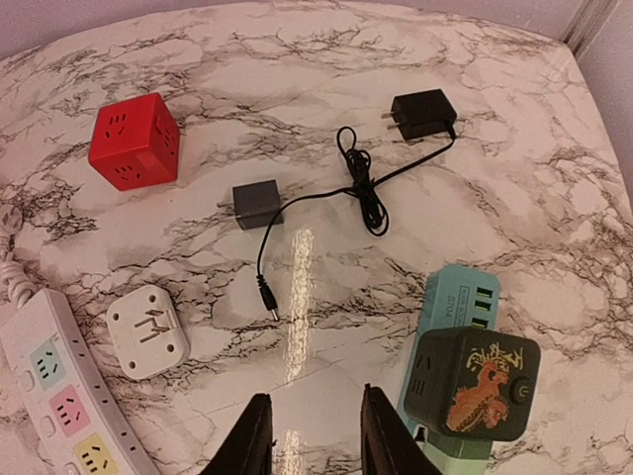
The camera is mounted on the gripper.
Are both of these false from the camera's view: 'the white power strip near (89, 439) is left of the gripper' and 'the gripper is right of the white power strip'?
No.

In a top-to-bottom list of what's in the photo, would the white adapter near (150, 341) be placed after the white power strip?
No.

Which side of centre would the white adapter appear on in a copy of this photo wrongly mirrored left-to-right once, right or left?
Right.

